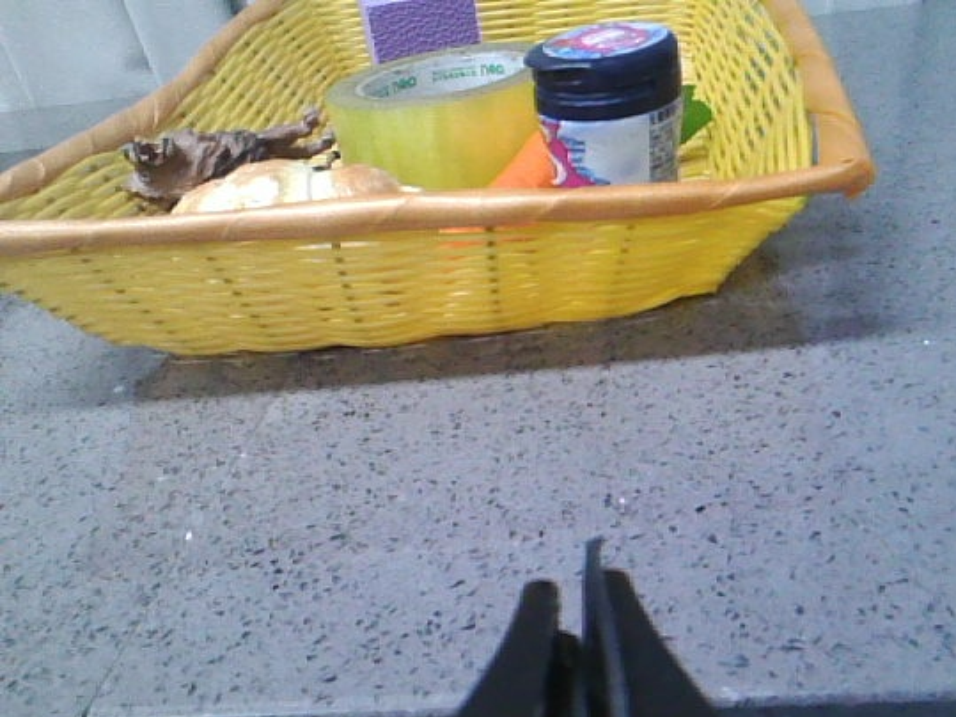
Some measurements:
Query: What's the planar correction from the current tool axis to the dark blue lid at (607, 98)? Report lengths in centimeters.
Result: The sideways and vertical offset from the gripper's axis to the dark blue lid at (607, 98) is 1.0 cm right and 6.5 cm up.
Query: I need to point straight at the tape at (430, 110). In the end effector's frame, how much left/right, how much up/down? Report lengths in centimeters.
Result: The sideways and vertical offset from the gripper's axis to the tape at (430, 110) is 5.9 cm left and 5.8 cm up.
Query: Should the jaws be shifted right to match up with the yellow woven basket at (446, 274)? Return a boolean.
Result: false
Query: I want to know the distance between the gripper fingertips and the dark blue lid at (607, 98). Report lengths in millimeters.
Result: About 198 mm from the dark blue lid at (607, 98).
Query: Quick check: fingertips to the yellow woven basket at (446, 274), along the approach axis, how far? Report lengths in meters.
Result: The yellow woven basket at (446, 274): 0.166 m.
